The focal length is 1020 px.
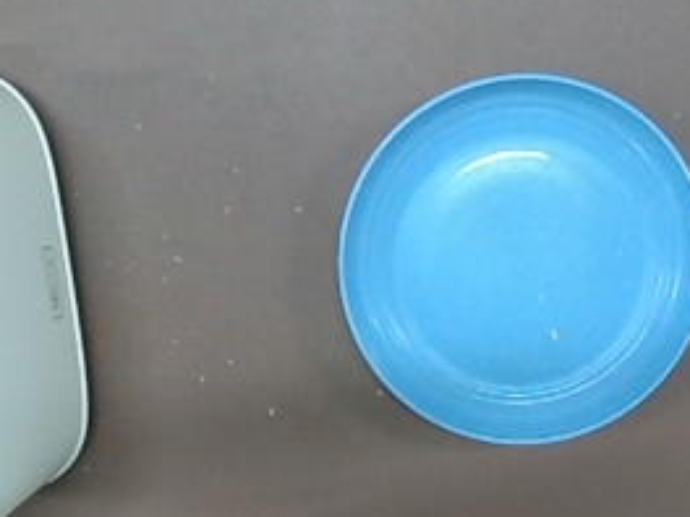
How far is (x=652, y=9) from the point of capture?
21.37 inches

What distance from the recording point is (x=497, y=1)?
54.7 centimetres

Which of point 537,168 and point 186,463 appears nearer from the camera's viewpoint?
point 537,168

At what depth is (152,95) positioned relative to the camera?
563mm

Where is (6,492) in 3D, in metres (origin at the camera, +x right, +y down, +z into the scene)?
(-0.152, 0.106, 0.463)

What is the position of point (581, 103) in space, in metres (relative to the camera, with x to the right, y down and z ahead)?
(0.125, -0.081, 0.532)

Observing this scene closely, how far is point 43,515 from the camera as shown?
0.591 meters

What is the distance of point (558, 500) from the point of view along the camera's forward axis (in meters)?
0.572

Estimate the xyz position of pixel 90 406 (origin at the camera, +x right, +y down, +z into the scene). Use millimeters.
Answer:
(-144, 85, 582)

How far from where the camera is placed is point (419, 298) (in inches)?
21.99

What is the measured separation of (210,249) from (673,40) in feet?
0.908

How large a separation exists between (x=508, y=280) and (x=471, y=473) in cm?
11.5

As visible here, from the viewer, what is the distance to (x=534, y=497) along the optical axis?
573 millimetres

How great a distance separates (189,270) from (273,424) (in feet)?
0.324

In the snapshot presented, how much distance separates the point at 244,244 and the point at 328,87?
97mm

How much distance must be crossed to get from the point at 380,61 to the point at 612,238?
0.521 ft

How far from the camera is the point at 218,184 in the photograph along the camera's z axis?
56.6 centimetres

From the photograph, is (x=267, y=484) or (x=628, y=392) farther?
(x=267, y=484)

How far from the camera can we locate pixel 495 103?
0.537 m

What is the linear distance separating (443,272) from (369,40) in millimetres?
131
